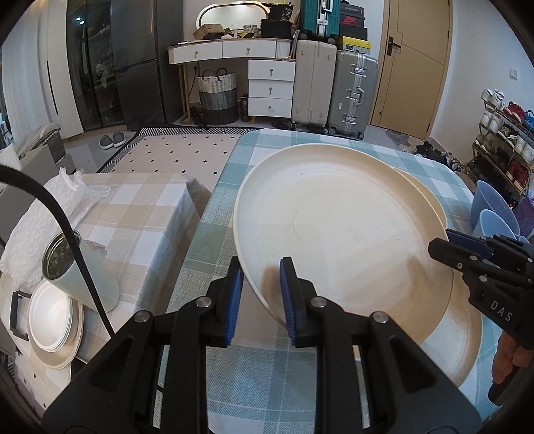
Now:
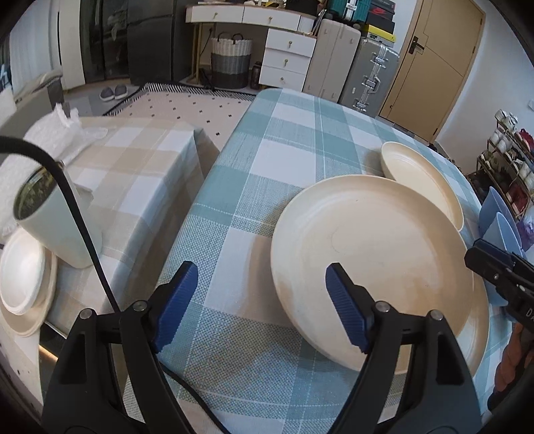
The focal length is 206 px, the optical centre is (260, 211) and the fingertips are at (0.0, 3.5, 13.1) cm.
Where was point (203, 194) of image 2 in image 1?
[192, 249]
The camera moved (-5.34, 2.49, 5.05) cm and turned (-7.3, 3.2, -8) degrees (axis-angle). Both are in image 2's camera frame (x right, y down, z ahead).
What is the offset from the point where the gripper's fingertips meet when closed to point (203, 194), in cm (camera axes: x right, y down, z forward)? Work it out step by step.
In image 1: (192, 249)
Lens distortion: too large to triangulate
Estimated depth ≈ 23.0 cm
Right of the camera ≈ -6.6 cm
Down from the camera ≈ -1.9 cm
From the fingertips = (right, down, depth) - fingertips = (-6.6, -1.9, 23.0) - (0.0, 3.5, 13.1) = (-6.6, -5.4, 9.9) cm
Would closing now pinch that exact spot? no
